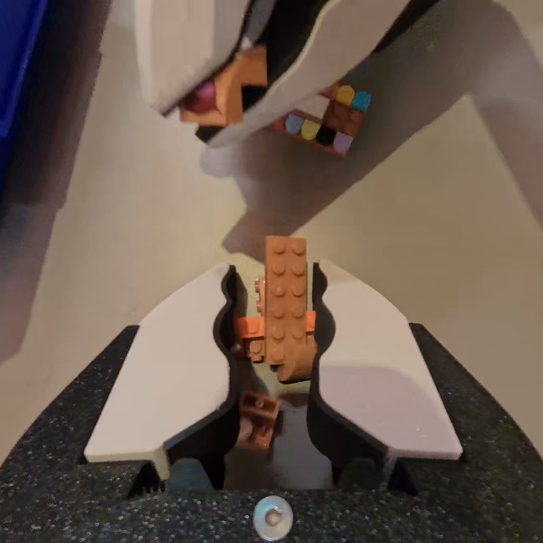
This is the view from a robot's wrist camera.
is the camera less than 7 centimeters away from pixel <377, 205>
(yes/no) no
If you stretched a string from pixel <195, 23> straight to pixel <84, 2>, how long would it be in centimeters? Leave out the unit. 16.7
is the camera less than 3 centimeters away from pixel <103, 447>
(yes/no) no
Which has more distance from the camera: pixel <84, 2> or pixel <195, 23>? pixel <84, 2>
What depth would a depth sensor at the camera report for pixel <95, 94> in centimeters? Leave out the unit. 17.3
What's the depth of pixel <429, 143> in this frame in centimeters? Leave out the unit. 16.1
